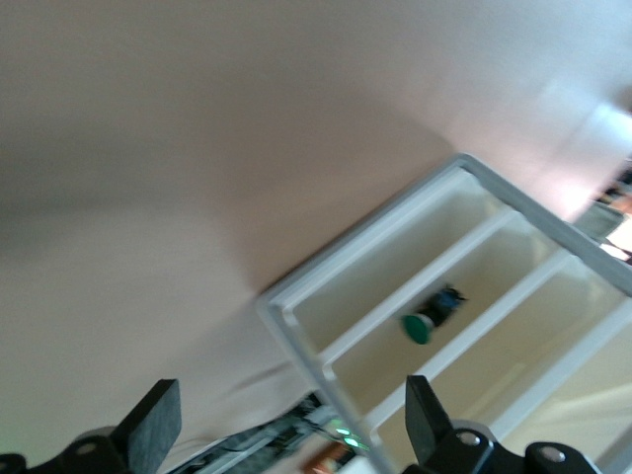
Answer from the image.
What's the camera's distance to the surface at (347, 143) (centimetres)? Around 29.3 centimetres.
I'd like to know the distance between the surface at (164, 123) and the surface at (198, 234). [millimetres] 92 millimetres or so.
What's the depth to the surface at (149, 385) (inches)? Roughly 14.9 inches.
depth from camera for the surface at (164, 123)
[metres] I'd estimate 0.192 metres.
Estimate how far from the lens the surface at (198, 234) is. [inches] It's 10.5 inches away.
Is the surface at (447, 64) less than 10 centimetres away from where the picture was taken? no
